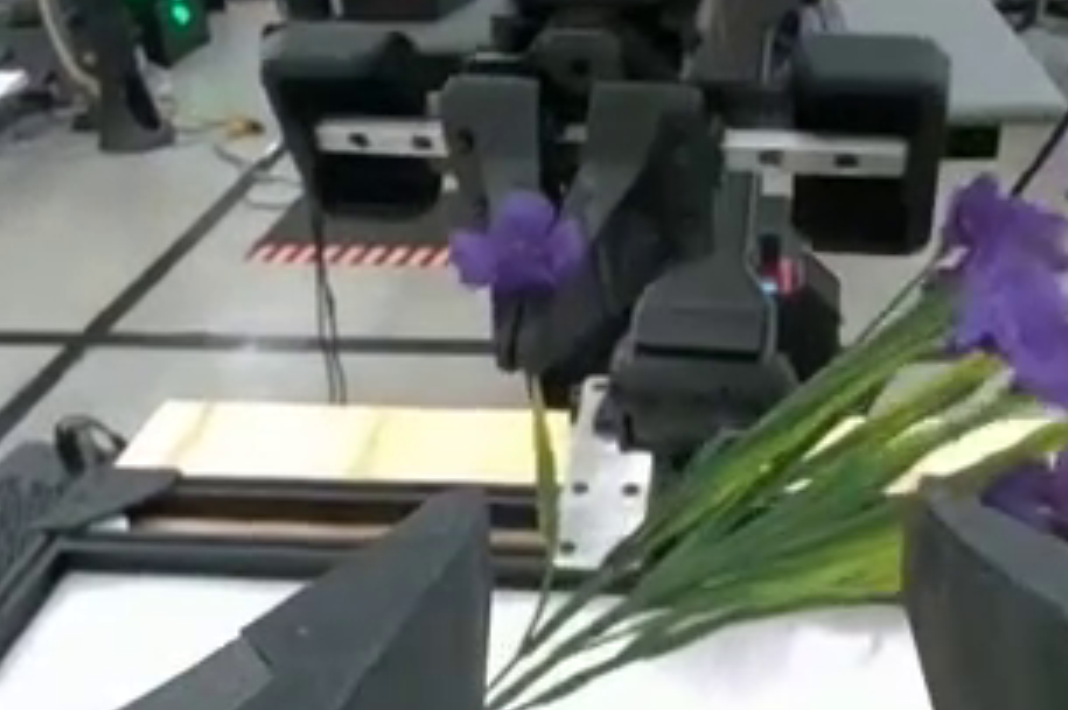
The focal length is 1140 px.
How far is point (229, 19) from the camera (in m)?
5.503
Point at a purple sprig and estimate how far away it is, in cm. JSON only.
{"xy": [512, 260], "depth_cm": 27.2}
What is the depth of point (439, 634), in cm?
8.4
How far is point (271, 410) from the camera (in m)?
0.796
